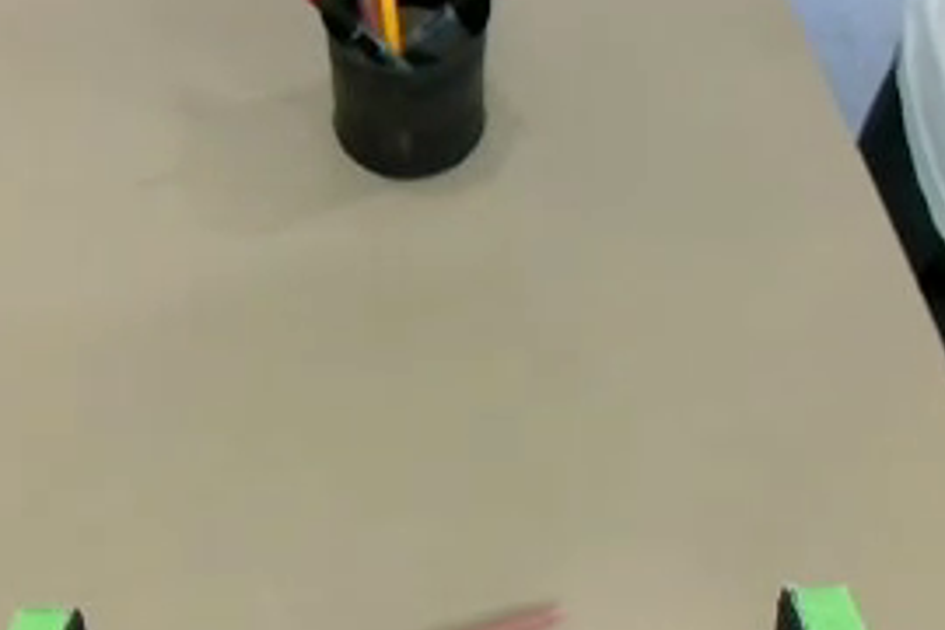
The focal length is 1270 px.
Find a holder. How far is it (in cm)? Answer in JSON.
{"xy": [411, 99], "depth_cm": 60.6}
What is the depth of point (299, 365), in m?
0.62
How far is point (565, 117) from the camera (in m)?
0.68
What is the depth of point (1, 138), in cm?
68.1
